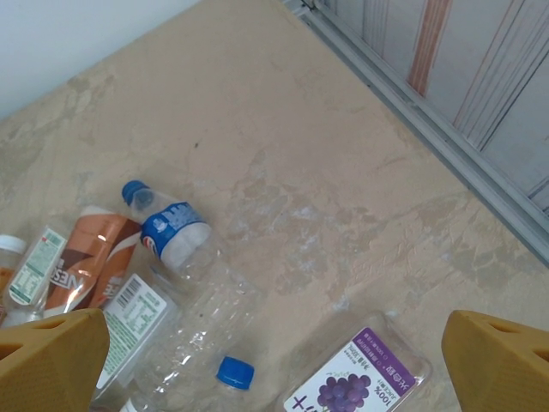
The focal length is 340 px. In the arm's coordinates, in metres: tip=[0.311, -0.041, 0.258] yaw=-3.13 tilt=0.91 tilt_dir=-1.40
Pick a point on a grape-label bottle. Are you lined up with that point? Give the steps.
Grape-label bottle: pixel (372, 371)
Where the gripper would land if lowered vertically: (326, 347)
Error right in the picture ≈ 0.035 m
Error up in the picture ≈ -0.017 m
Picture right, in the arm's axes = (cos(yaw), sin(yaw)) = (cos(-3.13), sin(-3.13)) = (-1.000, -0.012)
Picture up, in the arm's axes = (-sin(yaw), cos(yaw)) = (0.012, -1.000)
Move = error right × picture right + error up × picture up = 0.035 × (-1.000, -0.012) + (-0.017) × (0.012, -1.000) = (-0.035, 0.017) m
New position = tip + move = (0.311, -0.041) + (-0.035, 0.017) = (0.276, -0.024) m
Distance to move = √((-0.035)² + 0.017²) = 0.039 m
Lined up (within 0.02 m)? 0.039 ≥ 0.02, so no
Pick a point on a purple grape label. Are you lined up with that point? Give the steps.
Purple grape label: pixel (371, 345)
Where the gripper would land if lowered vertically: (326, 347)
Error right in the picture ≈ 0.036 m
Error up in the picture ≈ 0.002 m
Picture right, in the arm's axes = (cos(yaw), sin(yaw)) = (cos(-3.13), sin(-3.13)) = (-1.000, -0.012)
Picture up, in the arm's axes = (-sin(yaw), cos(yaw)) = (0.012, -1.000)
Move = error right × picture right + error up × picture up = 0.036 × (-1.000, -0.012) + 0.002 × (0.012, -1.000) = (-0.036, -0.002) m
New position = tip + move = (0.311, -0.041) + (-0.036, -0.002) = (0.275, -0.043) m
Distance to move = √((-0.036)² + (-0.002)²) = 0.036 m
Lined up (within 0.02 m)? 0.036 ≥ 0.02, so no
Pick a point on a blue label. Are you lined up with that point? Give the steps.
Blue label: pixel (163, 225)
Where the gripper would land if lowered vertically: (326, 347)
Error right in the picture ≈ -0.158 m
Error up in the picture ≈ 0.115 m
Picture right, in the arm's axes = (cos(yaw), sin(yaw)) = (cos(-3.13), sin(-3.13)) = (-1.000, -0.012)
Picture up, in the arm's axes = (-sin(yaw), cos(yaw)) = (0.012, -1.000)
Move = error right × picture right + error up × picture up = -0.158 × (-1.000, -0.012) + 0.115 × (0.012, -1.000) = (0.159, -0.113) m
New position = tip + move = (0.311, -0.041) + (0.159, -0.113) = (0.470, -0.154) m
Distance to move = √(0.159² + (-0.113)²) = 0.195 m
Lined up (within 0.02 m)? 0.195 ≥ 0.02, so no
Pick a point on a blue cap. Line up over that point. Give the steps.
Blue cap: pixel (235, 372)
Where the gripper would land if lowered vertically: (326, 347)
Error right in the picture ≈ -0.077 m
Error up in the picture ≈ -0.020 m
Picture right, in the arm's axes = (cos(yaw), sin(yaw)) = (cos(-3.13), sin(-3.13)) = (-1.000, -0.012)
Picture up, in the arm's axes = (-sin(yaw), cos(yaw)) = (0.012, -1.000)
Move = error right × picture right + error up × picture up = -0.077 × (-1.000, -0.012) + (-0.020) × (0.012, -1.000) = (0.077, 0.021) m
New position = tip + move = (0.311, -0.041) + (0.077, 0.021) = (0.388, -0.020) m
Distance to move = √(0.077² + 0.021²) = 0.080 m
Lined up before moving (within 0.02 m)? 0.080 ≥ 0.02, so no
